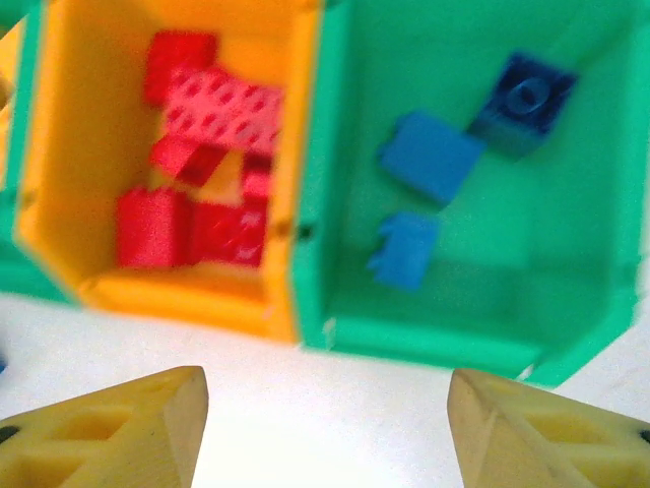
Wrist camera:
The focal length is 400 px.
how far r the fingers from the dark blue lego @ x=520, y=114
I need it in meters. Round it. 0.15 m
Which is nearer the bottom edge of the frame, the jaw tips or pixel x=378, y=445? Pixel x=378, y=445
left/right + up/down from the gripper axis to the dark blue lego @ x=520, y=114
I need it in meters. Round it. Right: 0.08 m, up: 0.05 m
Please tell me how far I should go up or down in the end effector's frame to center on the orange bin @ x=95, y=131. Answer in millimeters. Up: 34 mm
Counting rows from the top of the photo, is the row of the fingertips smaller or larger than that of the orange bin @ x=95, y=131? Larger
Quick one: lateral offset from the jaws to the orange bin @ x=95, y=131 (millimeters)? Left: 113 mm
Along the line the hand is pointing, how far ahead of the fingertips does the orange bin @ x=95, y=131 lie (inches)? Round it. 5 in
